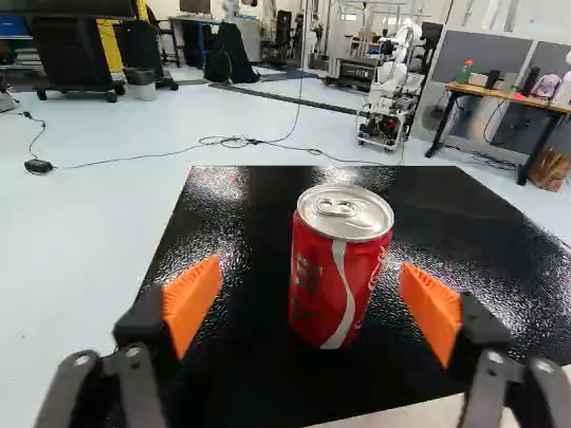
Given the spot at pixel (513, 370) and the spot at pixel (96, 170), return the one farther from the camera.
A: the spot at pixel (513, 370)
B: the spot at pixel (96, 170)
B
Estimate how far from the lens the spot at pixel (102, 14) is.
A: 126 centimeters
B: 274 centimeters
B
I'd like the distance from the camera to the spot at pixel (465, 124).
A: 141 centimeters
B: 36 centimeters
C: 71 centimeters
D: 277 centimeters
D
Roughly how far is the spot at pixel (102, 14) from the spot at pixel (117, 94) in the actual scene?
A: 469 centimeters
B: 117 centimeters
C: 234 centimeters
B
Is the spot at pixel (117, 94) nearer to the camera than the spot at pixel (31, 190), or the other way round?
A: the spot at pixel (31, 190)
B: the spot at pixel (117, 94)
A
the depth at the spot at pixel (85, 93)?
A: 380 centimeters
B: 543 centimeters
A
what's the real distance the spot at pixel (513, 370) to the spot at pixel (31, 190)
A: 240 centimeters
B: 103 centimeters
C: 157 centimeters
A
